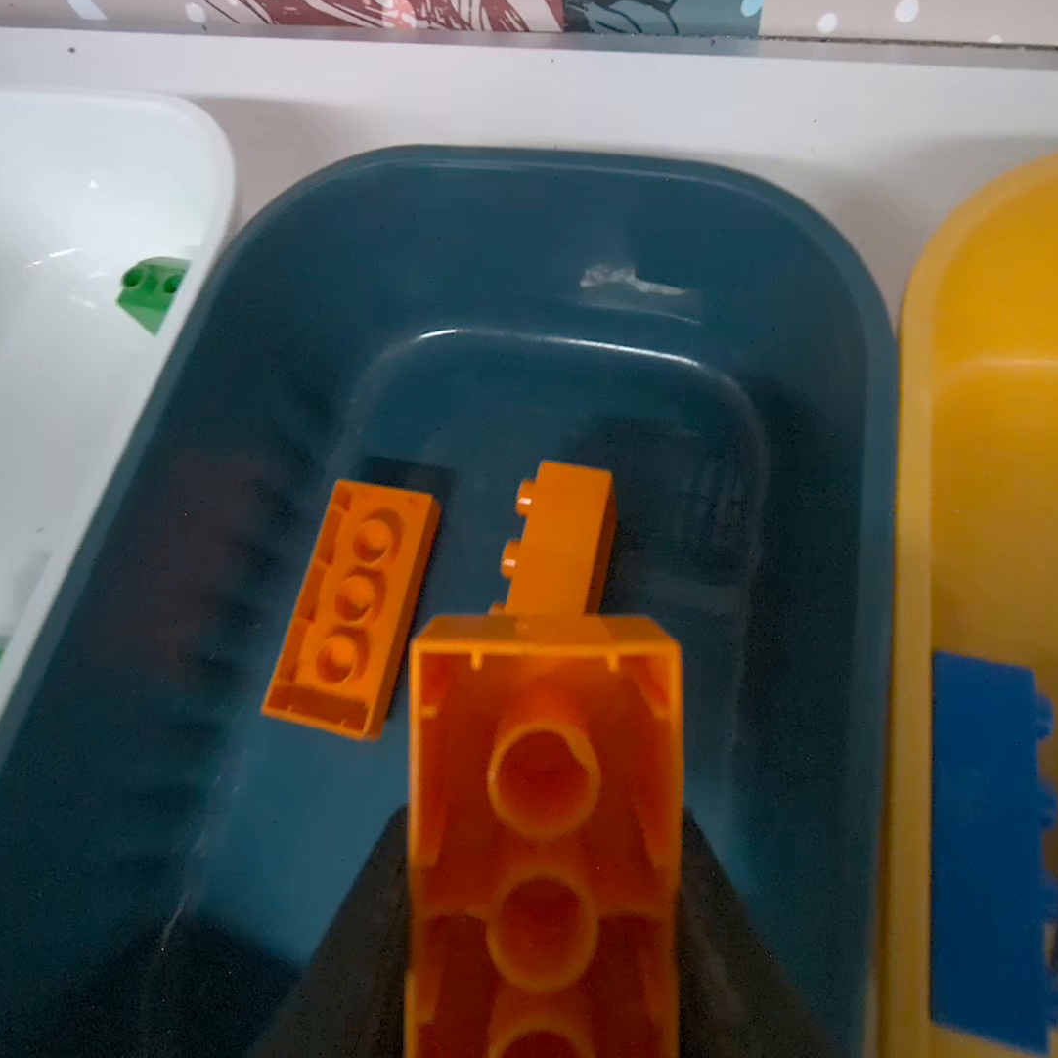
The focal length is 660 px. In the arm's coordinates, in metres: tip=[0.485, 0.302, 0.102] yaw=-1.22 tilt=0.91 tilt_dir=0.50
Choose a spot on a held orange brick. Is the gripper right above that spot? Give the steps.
Held orange brick: pixel (546, 748)
Going straight down, the gripper lands at: (534, 836)
Error right in the picture ≈ 0.006 m
Error up in the picture ≈ 0.010 m
Picture right, in the arm's axes = (cos(yaw), sin(yaw)) = (cos(-1.22), sin(-1.22)) = (0.344, -0.939)
Picture up, in the arm's axes = (-sin(yaw), cos(yaw)) = (0.939, 0.344)
Move = error right × picture right + error up × picture up = 0.006 × (0.344, -0.939) + 0.010 × (0.939, 0.344) = (0.011, -0.002) m
Target = tip + move = (0.485, 0.302) + (0.011, -0.002) = (0.496, 0.300) m
Length of the move = √(0.011² + (-0.002)²) = 0.011 m
Lined up (within 0.02 m)? 0.011 < 0.02, so yes
